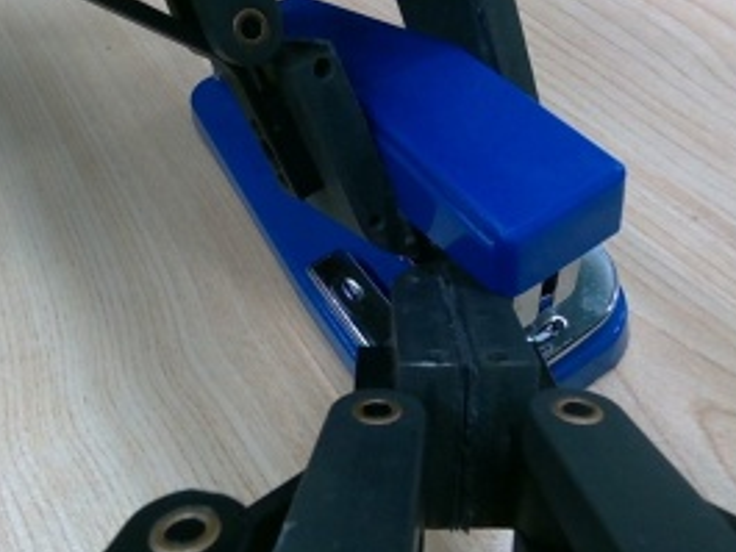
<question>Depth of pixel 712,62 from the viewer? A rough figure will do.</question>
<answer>18 centimeters</answer>
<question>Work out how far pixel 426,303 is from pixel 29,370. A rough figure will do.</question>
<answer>11 centimeters</answer>
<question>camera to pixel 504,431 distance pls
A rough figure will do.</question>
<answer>7 centimeters</answer>
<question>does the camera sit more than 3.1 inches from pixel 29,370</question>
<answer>yes</answer>
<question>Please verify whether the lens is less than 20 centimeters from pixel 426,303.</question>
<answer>yes</answer>
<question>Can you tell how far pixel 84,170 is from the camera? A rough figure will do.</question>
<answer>18 centimeters</answer>
